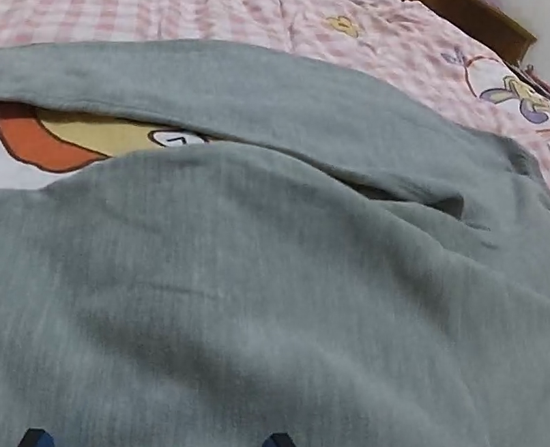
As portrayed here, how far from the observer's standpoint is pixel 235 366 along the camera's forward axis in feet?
0.402

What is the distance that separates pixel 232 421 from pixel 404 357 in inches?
3.22

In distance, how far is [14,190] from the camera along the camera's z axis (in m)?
0.149

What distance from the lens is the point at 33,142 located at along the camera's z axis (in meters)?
0.191

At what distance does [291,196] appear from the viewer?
0.518 feet

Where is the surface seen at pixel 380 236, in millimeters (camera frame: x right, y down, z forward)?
(44, 4, 171)

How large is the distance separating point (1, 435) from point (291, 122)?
0.799 feet

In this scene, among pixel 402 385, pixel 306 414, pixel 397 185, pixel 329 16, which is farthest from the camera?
pixel 329 16

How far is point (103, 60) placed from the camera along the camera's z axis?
29.7cm

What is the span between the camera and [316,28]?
0.525 metres

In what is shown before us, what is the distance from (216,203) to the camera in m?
0.150

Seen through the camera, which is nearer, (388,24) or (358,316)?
(358,316)

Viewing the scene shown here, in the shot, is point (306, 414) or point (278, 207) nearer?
point (306, 414)

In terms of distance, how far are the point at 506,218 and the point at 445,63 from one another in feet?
1.497

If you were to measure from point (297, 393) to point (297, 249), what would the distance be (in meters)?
0.053

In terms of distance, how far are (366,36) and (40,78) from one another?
1.627 feet

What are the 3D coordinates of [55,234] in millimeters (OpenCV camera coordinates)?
(-80, 1, 139)

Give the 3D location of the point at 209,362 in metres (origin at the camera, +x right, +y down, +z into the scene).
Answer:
(-0.019, 0.042, 0.121)

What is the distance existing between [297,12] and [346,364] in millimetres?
532

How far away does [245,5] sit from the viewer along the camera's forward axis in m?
0.494

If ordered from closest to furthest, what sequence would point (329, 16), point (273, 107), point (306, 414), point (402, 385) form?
point (306, 414) → point (402, 385) → point (273, 107) → point (329, 16)

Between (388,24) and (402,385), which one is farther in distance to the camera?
(388,24)

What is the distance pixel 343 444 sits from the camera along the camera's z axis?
0.118 m
